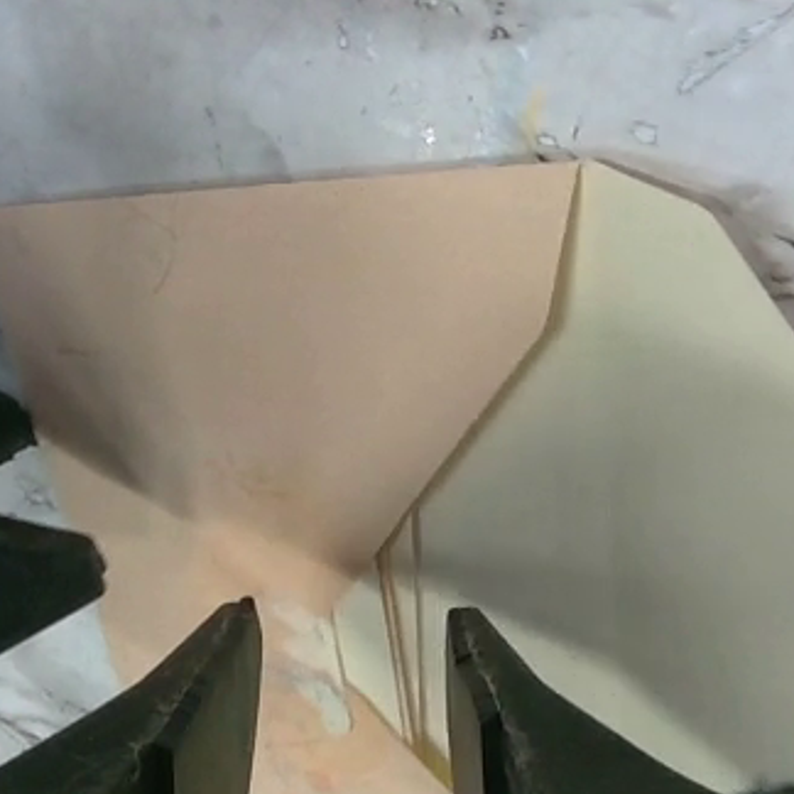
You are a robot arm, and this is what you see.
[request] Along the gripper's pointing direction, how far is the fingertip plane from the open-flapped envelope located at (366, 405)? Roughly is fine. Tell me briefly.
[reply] The open-flapped envelope located at (366, 405): 3 cm.
